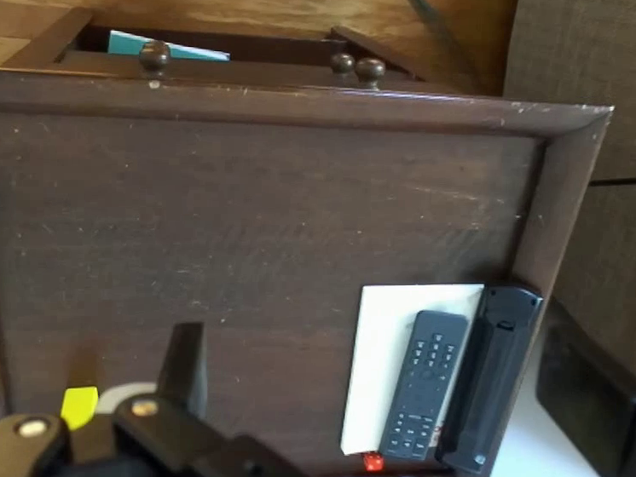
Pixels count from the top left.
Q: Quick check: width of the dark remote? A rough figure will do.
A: ~49 mm
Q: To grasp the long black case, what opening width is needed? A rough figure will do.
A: ~49 mm
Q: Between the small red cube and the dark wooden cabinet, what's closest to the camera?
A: the dark wooden cabinet
